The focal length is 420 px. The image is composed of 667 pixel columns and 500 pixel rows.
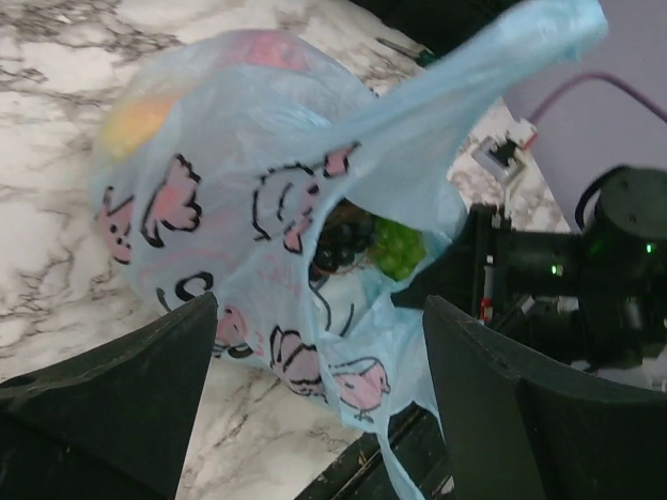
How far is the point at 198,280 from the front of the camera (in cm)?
21.6

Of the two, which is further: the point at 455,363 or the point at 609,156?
the point at 609,156

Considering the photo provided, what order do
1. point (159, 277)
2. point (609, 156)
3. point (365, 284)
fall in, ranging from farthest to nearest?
1. point (609, 156)
2. point (365, 284)
3. point (159, 277)

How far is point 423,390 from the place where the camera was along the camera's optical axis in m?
0.392

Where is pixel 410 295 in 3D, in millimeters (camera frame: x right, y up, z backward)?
(73, -43, -396)

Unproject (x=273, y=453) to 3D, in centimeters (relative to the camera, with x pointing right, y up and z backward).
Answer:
(-4.4, -14.9, -30.3)

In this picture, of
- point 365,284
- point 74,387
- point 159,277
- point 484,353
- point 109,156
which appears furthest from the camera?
point 365,284

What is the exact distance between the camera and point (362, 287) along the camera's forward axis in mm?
399

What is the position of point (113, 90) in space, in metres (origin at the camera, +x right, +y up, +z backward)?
(-0.169, 0.123, -0.321)

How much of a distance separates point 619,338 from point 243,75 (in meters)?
0.324

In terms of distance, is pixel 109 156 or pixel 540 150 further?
pixel 540 150

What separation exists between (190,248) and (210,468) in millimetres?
160

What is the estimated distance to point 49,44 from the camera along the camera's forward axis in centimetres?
30.4

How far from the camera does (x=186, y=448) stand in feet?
0.394

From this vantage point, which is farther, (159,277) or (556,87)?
(556,87)

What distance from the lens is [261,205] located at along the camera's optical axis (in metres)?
0.199

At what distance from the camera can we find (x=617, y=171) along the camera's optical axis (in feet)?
0.939

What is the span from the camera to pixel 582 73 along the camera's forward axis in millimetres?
657

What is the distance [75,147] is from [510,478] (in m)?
0.323

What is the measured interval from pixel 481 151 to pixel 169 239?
0.870 feet

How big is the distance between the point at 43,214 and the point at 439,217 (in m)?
0.274

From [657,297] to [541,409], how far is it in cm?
31.2

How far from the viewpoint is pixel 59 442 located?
6.5 centimetres
